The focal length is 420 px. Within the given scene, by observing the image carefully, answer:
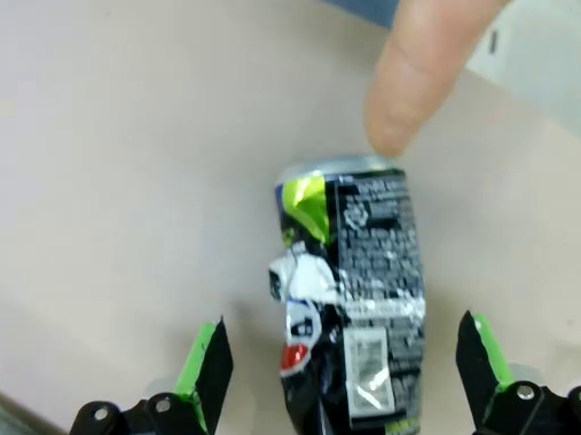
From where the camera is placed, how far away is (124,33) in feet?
0.61

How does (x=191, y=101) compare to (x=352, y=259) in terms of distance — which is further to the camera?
(x=191, y=101)

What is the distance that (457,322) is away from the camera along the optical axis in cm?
18.0

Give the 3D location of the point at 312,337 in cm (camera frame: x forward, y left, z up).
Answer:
(14.5, -0.7, -4.3)

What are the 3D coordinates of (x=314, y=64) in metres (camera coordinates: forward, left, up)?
(0.187, -0.011, 0.071)

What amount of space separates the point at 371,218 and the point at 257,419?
0.11 meters

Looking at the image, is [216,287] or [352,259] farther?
[216,287]

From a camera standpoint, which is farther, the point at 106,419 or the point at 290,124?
the point at 290,124

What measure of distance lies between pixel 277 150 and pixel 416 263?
7.9cm

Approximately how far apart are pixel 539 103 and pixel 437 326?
1.20 metres

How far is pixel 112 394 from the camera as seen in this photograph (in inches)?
6.94

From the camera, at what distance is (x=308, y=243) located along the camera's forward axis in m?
0.15

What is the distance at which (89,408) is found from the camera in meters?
0.09

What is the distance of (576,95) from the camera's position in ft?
3.58

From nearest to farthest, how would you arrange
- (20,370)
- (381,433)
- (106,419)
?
(106,419)
(381,433)
(20,370)

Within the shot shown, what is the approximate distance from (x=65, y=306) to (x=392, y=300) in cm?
14.9

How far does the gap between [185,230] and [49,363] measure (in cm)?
10.0

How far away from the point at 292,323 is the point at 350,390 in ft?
0.10

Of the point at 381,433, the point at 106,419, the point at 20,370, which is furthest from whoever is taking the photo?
the point at 20,370

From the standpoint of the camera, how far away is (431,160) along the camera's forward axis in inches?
7.26

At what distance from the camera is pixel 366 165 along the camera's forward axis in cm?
14.3

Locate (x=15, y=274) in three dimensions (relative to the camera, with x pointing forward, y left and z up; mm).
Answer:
(179, 140, -29)

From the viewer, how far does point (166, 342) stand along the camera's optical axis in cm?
17.8
